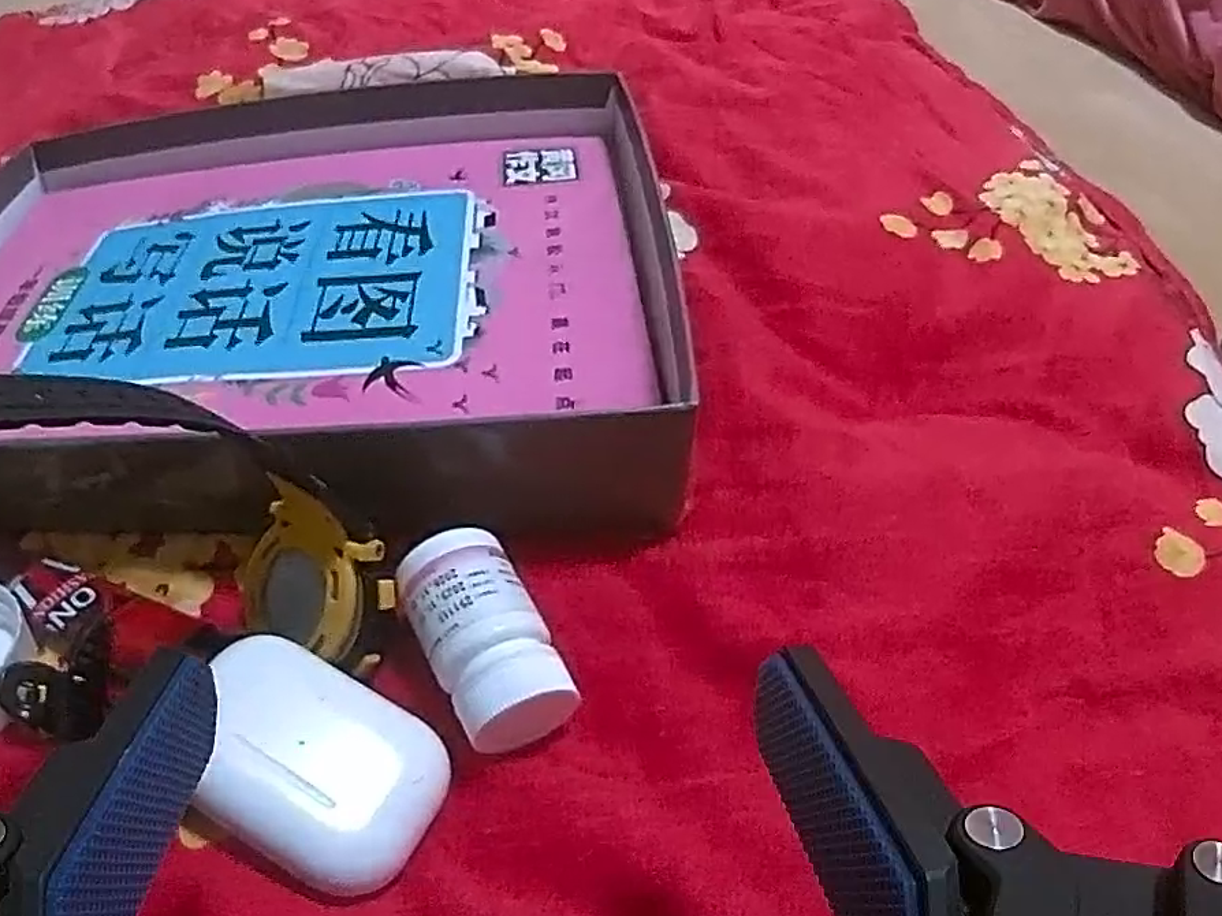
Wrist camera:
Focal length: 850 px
Question: How must the shallow grey box at (x=572, y=473) translate in the camera frame (left/right, up/down, forward/back) to arrive where the white pill bottle at (x=473, y=615) is? Report lengths in cm. Count right and up and forward as positive.
Answer: (-2.3, -2.9, -2.6)

Question: Can you confirm whether the white pill bottle is wider than 4 centimeters? Reply YES or NO.
Answer: NO

